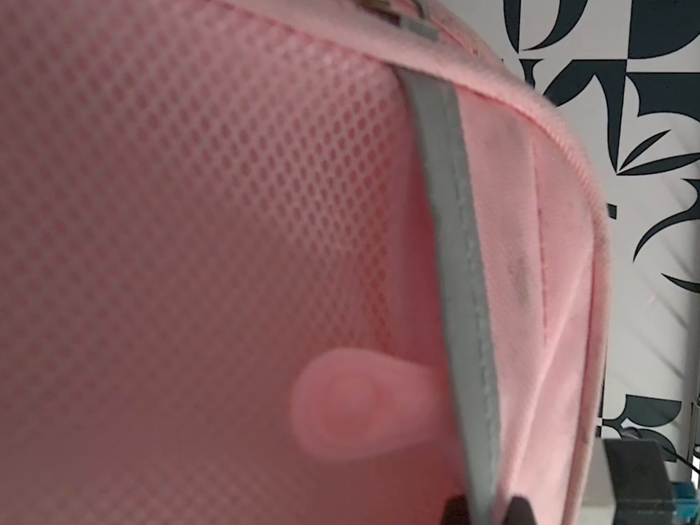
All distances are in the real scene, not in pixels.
From pixel 417,96, how far is pixel 609,481? A rough figure will do.
17 cm

What distance is pixel 597,509 from the camera at? A rough figure will do.
17 cm

Estimate the camera's range to pixel 690,71. A rough figure will do.
63 cm

If I'm looking through this camera, how far away is pixel 388,62? A rough figure will do.
6 cm

For this image, is the camera closer to pixel 609,481 or not, when compared with pixel 417,96?
no

Check whether the distance from the camera to pixel 659,158 is below 30 cm.
no

What's the distance to pixel 393,87 from the camera position? A rough figure will do.
7 cm

I'd like to know the distance between pixel 388,62 and pixel 690,71. A rough figure will do.
79 cm

